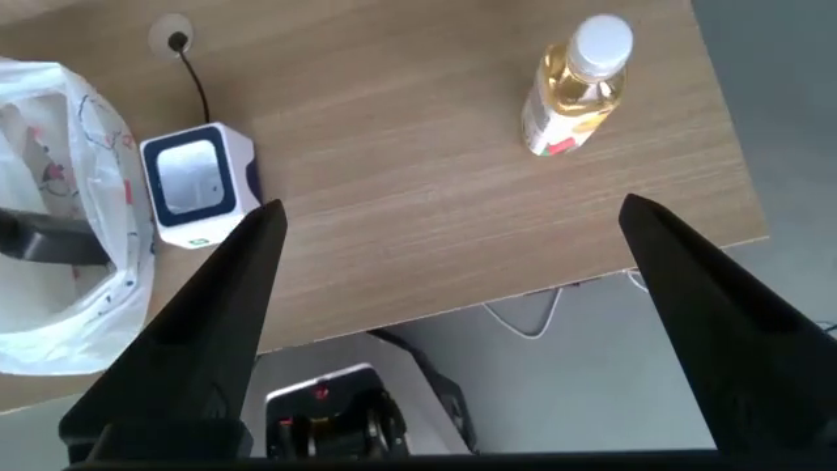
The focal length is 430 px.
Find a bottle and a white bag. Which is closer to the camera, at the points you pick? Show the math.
Bottle: at (580, 77), depth: about 30.8 cm
White bag: at (73, 308), depth: about 40.1 cm
Compare the depths: 30.8 < 40.1
Answer: bottle
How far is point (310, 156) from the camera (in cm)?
48.8
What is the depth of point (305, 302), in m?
0.464
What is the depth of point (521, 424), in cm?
113.6
